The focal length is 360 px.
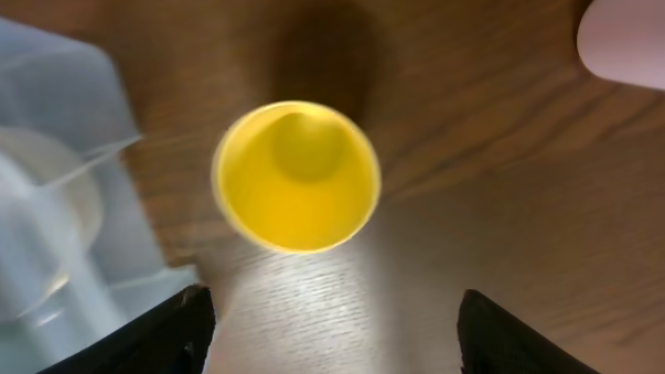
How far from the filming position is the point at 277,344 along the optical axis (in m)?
0.299

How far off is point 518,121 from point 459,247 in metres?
0.099

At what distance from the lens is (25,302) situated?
0.205 metres

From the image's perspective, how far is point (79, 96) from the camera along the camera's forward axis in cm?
23.4

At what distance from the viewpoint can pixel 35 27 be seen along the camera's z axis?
0.746 ft

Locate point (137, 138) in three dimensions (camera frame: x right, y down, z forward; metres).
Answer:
(-0.135, -0.034, 0.246)

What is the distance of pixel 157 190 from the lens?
26.0cm

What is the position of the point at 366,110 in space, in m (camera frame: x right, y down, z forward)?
(0.023, -0.051, 0.242)

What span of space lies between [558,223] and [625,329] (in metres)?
0.118

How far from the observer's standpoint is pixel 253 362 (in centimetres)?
30.4

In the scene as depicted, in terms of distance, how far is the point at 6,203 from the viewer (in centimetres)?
13.6

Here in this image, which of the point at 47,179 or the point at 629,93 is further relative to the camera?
the point at 629,93

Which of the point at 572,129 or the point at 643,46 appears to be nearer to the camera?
the point at 643,46

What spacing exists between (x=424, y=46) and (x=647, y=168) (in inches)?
7.19

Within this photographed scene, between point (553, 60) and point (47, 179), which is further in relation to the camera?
point (553, 60)

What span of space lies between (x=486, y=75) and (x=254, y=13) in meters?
0.156

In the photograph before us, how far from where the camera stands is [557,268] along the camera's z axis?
27.5 centimetres

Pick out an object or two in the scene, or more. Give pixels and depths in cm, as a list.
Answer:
- yellow cup [296,175]: 24.9 cm
- container [47,121]: 23.9 cm
- pink cup [637,39]: 17.3 cm
